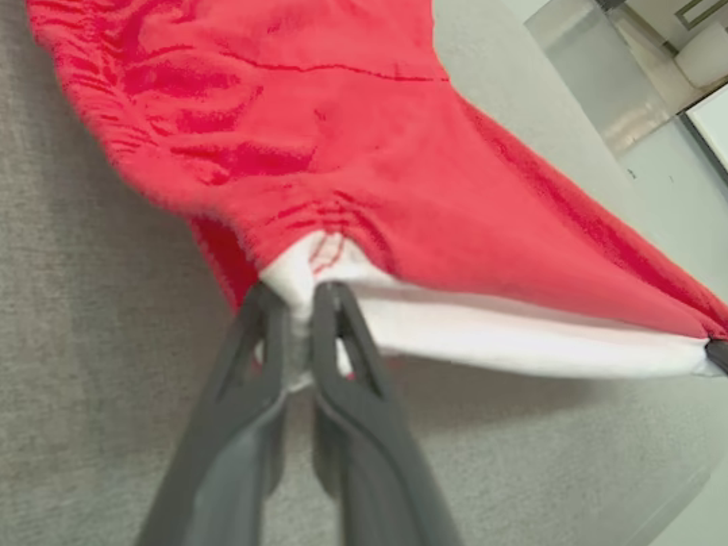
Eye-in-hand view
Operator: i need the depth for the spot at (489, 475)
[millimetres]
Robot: roughly 245 mm
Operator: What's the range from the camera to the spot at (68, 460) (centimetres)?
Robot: roughly 13.0 cm
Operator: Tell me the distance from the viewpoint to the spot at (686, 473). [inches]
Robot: roughly 16.3 in
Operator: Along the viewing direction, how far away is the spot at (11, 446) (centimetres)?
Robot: roughly 12.2 cm
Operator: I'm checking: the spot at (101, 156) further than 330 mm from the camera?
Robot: no
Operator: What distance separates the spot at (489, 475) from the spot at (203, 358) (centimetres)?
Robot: roughly 12.8 cm
